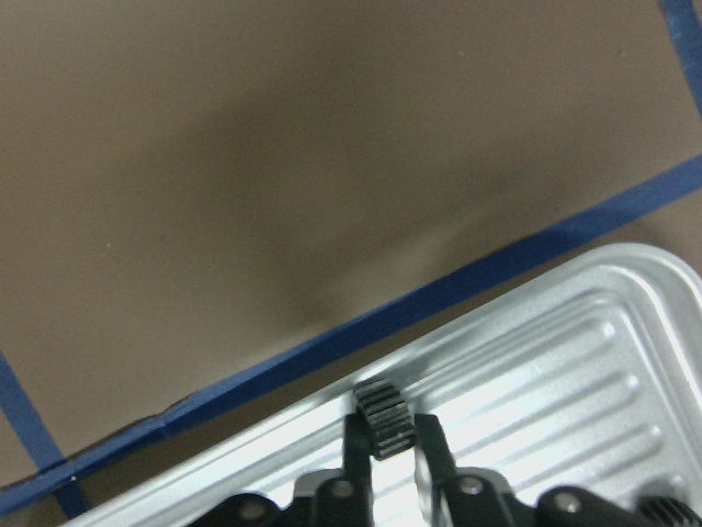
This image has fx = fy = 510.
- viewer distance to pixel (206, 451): 0.16 meters
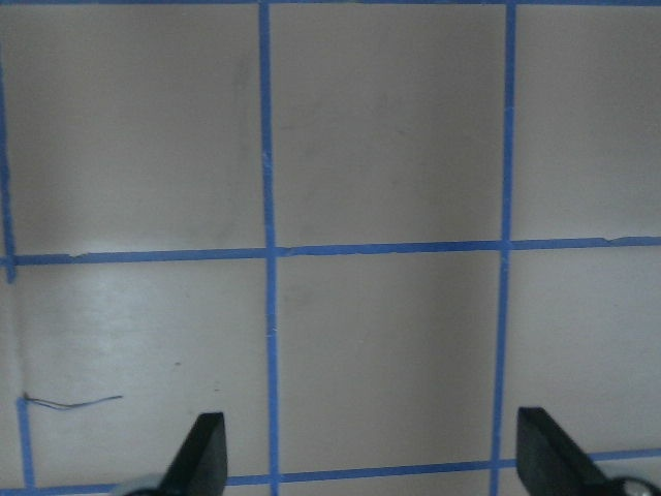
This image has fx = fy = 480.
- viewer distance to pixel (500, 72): 0.47 meters
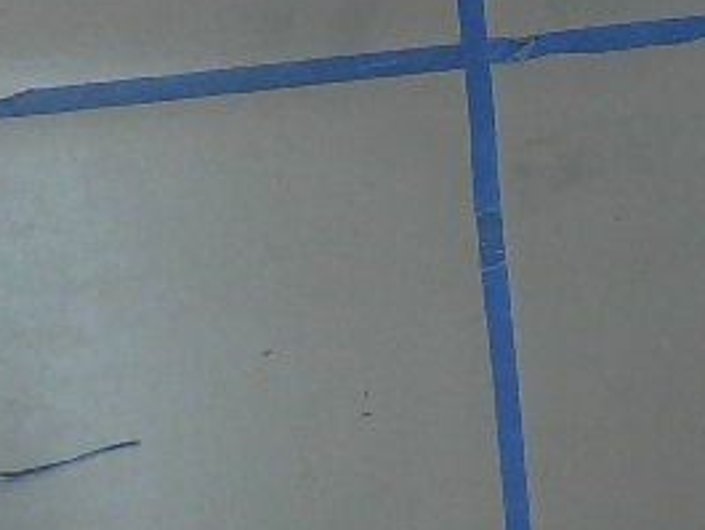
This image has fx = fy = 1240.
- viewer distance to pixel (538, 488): 0.52 meters
